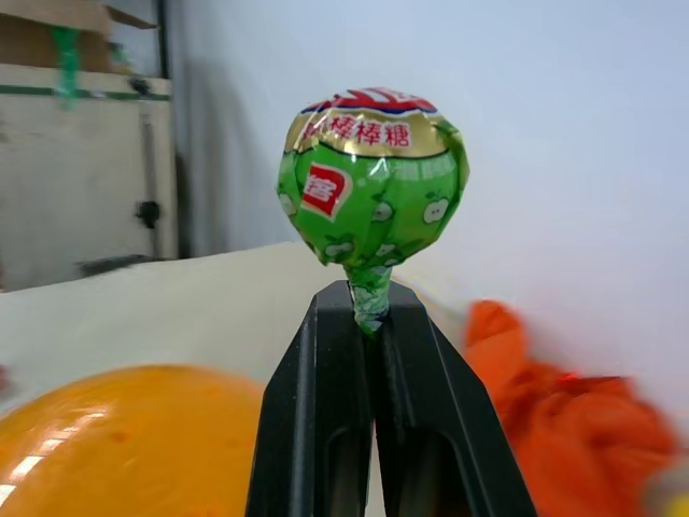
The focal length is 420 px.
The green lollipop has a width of 3.0cm.
